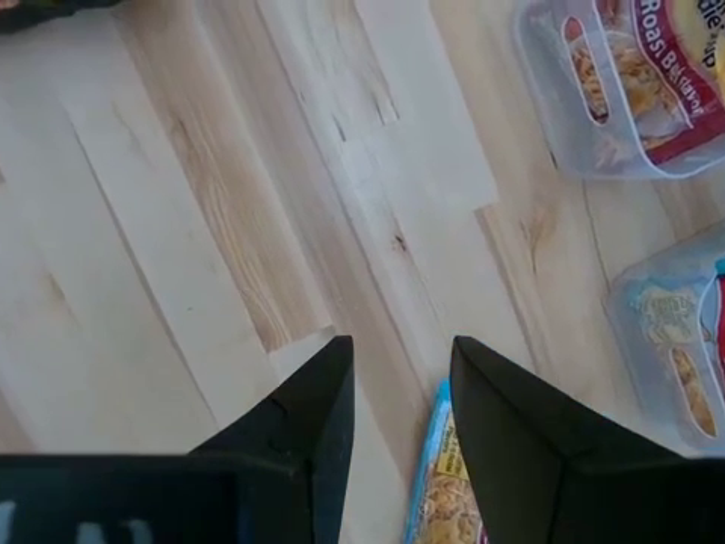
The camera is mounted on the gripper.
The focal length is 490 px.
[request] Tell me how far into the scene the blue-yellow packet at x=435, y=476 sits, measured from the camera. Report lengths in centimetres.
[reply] About 30.3 centimetres from the camera.
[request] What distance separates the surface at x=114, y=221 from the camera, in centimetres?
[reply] 27.0 centimetres from the camera.
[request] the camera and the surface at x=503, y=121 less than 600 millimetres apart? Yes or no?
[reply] yes
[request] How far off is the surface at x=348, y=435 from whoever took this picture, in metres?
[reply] Looks like 0.089 metres.
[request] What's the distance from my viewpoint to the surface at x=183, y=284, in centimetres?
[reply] Its depth is about 28.0 centimetres.
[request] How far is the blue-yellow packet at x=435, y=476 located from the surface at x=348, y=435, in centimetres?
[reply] I get 24.1 centimetres.
